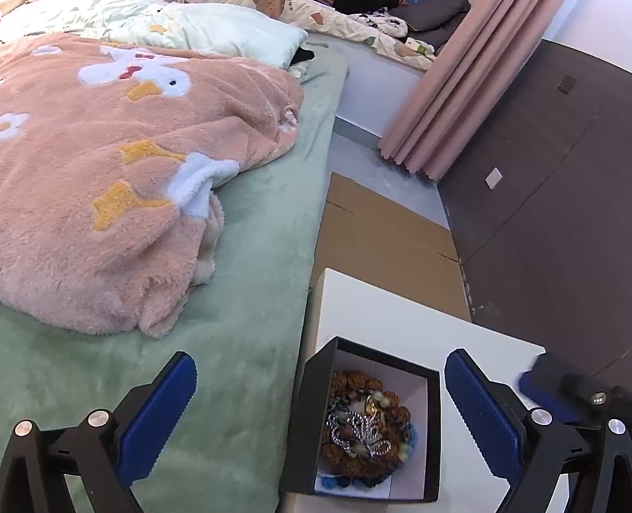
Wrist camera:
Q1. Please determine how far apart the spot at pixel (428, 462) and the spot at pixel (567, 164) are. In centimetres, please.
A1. Roughly 120.1 cm.

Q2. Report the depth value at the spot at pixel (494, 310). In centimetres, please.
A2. Roughly 103.3 cm.

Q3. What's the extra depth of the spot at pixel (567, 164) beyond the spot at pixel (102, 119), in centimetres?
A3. Roughly 60.5 cm.

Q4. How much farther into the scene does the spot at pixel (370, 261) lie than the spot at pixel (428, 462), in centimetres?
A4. Roughly 91.5 cm.

